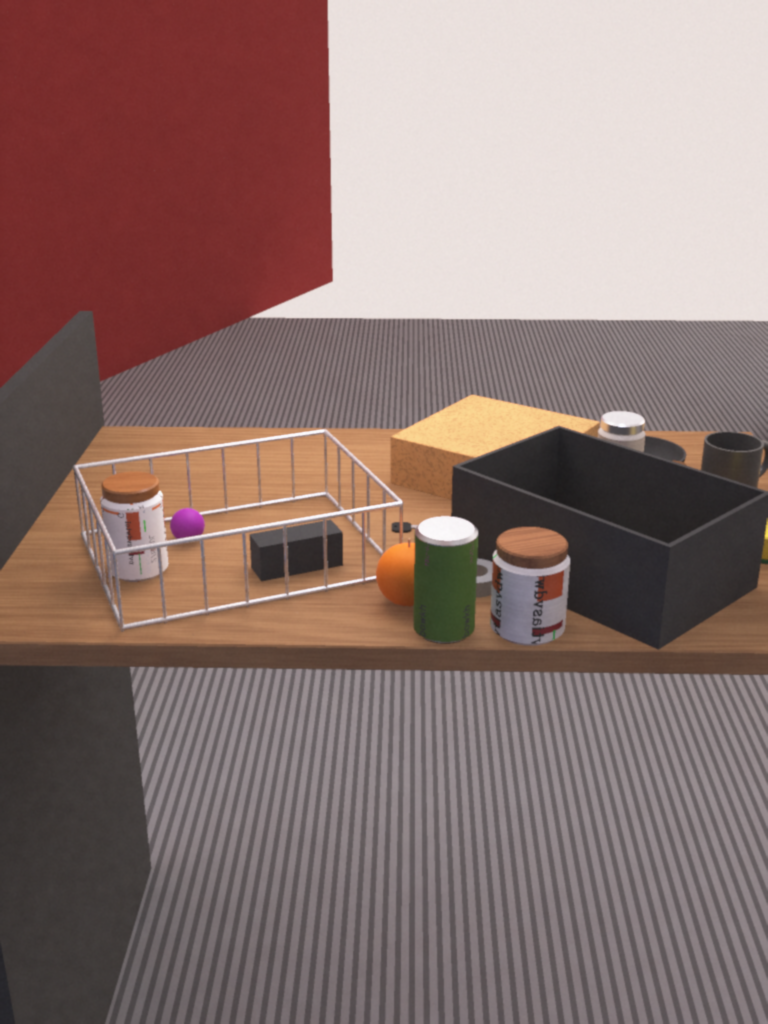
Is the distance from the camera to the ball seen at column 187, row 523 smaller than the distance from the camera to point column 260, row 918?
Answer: Yes.
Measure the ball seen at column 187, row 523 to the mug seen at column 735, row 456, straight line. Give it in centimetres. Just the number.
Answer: 71
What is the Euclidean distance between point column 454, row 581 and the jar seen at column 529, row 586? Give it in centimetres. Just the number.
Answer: 8
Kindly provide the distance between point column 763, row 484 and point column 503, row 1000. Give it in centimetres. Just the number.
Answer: 96
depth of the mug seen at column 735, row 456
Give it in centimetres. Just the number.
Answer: 152
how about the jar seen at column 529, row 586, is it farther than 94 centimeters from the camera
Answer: Yes.
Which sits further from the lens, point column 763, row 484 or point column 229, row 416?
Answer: point column 229, row 416
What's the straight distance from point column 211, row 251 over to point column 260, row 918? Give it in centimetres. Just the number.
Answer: 396
